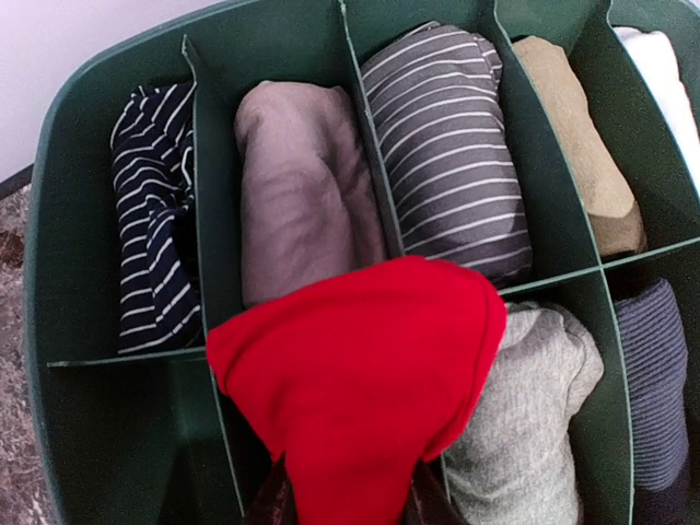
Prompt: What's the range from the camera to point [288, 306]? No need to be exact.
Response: 8 cm.

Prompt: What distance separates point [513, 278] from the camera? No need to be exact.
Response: 12 cm.

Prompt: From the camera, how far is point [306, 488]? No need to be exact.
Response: 7 cm.

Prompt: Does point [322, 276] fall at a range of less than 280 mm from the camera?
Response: Yes.

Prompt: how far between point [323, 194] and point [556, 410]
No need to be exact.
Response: 11 cm.

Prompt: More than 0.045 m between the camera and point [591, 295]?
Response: Yes.

